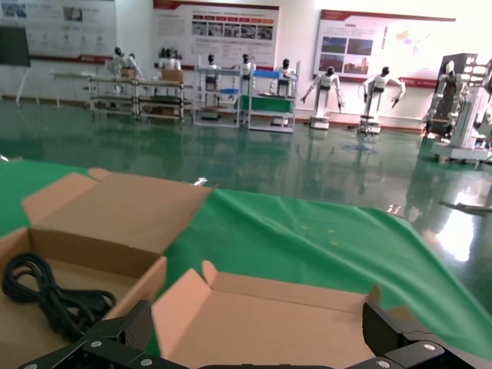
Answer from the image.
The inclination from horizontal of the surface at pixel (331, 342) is 13°.
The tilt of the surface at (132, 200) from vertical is 82°.
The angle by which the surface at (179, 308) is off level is 55°.
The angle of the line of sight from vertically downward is 70°.
